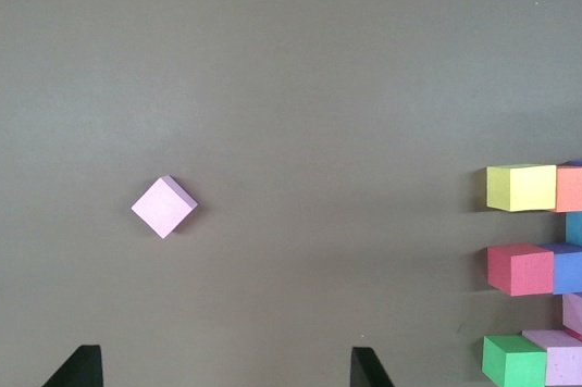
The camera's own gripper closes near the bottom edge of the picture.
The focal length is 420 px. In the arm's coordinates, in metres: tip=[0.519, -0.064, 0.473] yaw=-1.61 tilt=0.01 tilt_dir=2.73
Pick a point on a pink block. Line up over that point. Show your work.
Pink block: pixel (165, 204)
Going straight down, the gripper lands at: (247, 221)
Offset right in the picture: about -0.110 m
Offset up in the picture: about 0.033 m
Picture right, in the arm's axes = (cos(yaw), sin(yaw)) = (cos(-1.61), sin(-1.61)) = (-0.039, -0.999)
Picture up, in the arm's axes = (-sin(yaw), cos(yaw)) = (0.999, -0.039)
Move = offset right * picture right + offset up * picture up = -0.110 * (-0.039, -0.999) + 0.033 * (0.999, -0.039) = (0.037, 0.109) m
Target = tip + move = (0.519, -0.064) + (0.037, 0.109) = (0.556, 0.045) m
Distance to move = sqrt(0.037^2 + 0.109^2) = 0.115 m
Lined up before the move (within 0.02 m)? 0.115 >= 0.02, so no
